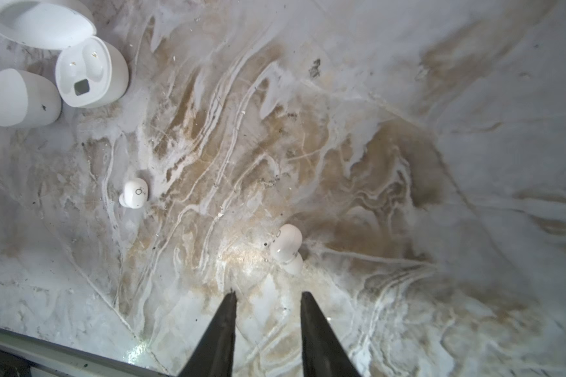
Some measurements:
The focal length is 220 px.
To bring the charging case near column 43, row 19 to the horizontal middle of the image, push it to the right.
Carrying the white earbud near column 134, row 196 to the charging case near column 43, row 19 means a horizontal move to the left in the frame.
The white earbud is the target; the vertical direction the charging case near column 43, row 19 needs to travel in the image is down.
